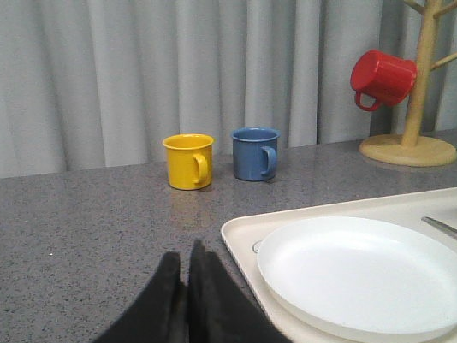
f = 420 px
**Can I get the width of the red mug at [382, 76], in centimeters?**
9.7

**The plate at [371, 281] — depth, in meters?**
0.396

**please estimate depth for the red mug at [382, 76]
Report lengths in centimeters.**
65.8

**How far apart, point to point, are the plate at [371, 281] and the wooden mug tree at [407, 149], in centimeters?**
41.9

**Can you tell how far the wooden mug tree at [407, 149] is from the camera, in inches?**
28.7

